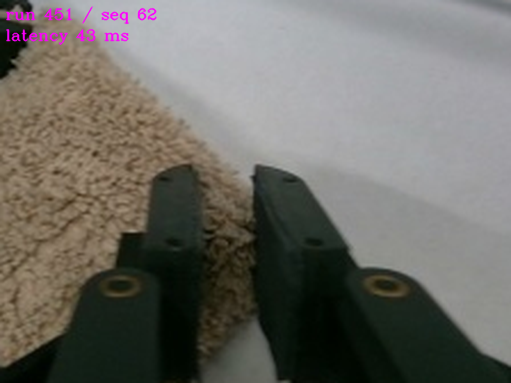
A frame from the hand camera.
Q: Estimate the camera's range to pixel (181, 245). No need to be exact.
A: approx. 7 cm
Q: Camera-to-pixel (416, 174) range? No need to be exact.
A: approx. 11 cm
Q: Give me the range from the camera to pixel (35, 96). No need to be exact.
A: approx. 12 cm
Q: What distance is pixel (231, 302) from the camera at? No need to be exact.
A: approx. 9 cm
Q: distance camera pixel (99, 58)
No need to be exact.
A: approx. 13 cm
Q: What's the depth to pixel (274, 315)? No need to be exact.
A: approx. 8 cm
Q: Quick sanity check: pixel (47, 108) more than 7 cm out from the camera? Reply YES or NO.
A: YES
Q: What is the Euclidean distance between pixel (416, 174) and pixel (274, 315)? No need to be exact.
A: approx. 5 cm
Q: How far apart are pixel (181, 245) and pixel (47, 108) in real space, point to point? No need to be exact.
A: approx. 7 cm
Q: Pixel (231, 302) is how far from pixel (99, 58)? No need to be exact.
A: approx. 8 cm
